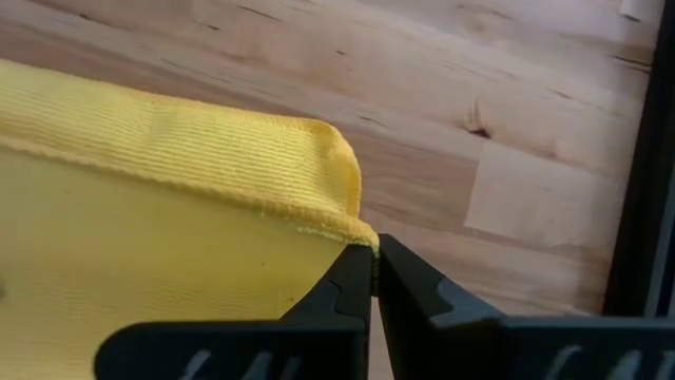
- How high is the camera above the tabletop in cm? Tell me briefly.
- It's 15.5 centimetres up.
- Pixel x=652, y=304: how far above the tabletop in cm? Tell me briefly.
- Its height is 1.8 centimetres.
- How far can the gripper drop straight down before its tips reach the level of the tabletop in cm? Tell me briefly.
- The drop is 4.9 centimetres.
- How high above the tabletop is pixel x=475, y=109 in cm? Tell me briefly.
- It's 0.0 centimetres up.
